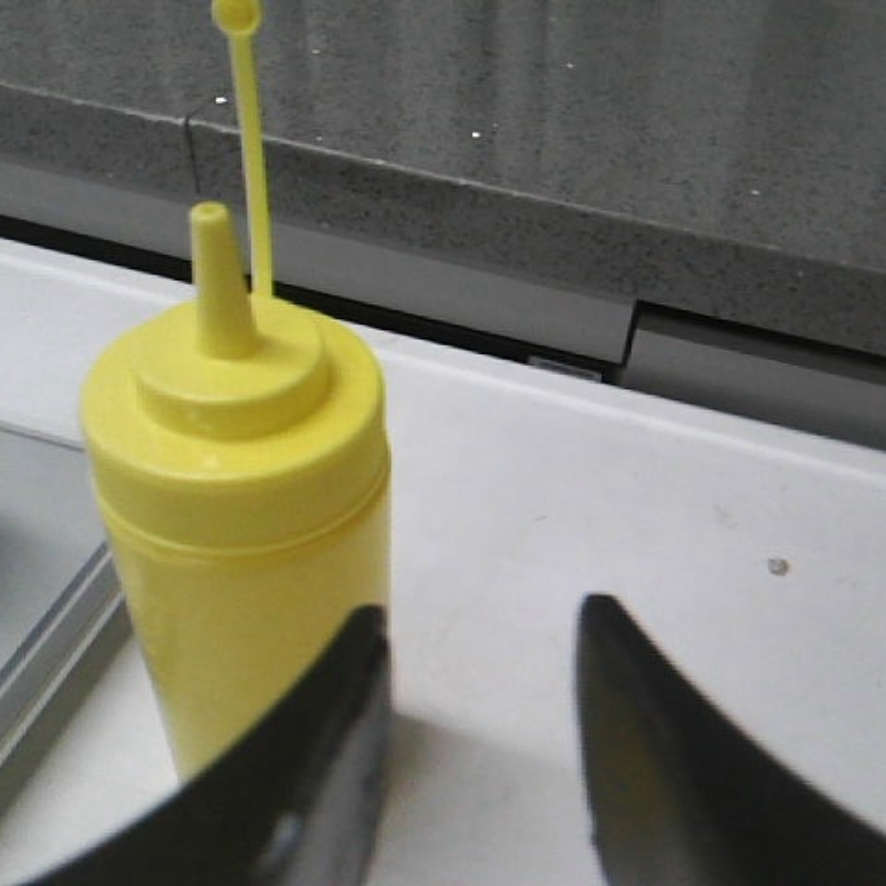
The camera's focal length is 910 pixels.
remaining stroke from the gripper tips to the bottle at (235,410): 6 cm.
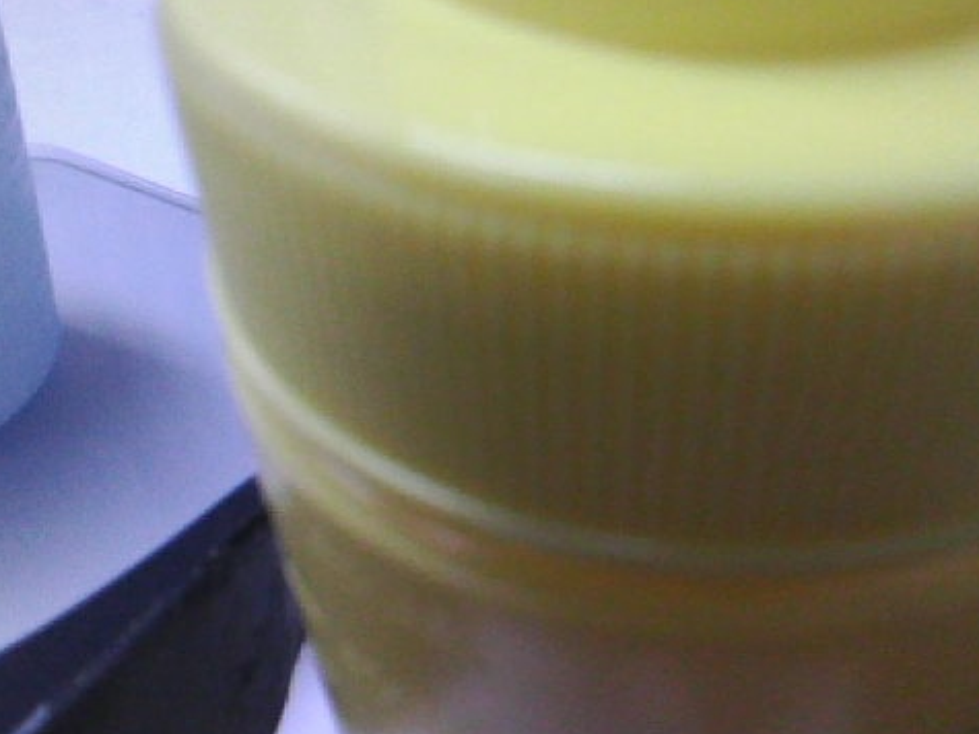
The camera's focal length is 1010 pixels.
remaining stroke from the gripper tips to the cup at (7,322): 7 cm.
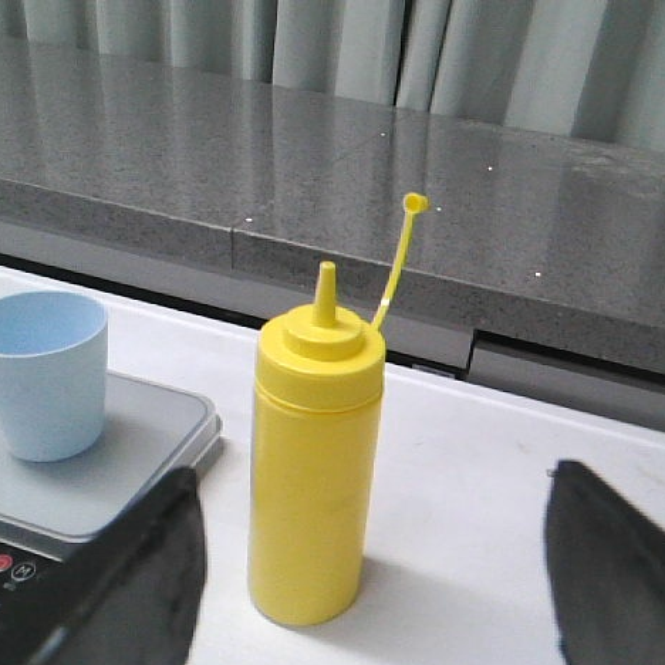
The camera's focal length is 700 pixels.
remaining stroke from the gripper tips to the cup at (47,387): 25 cm.
